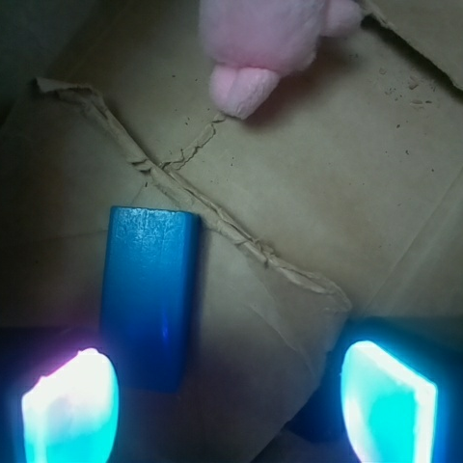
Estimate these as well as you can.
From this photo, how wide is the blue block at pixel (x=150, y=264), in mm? Approximately 34 mm.
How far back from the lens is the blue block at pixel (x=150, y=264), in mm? Approximately 118 mm.
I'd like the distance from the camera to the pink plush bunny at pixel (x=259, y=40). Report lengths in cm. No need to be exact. Approximately 10 cm.
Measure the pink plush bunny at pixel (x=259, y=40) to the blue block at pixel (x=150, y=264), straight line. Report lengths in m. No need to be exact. Approximately 0.09 m.
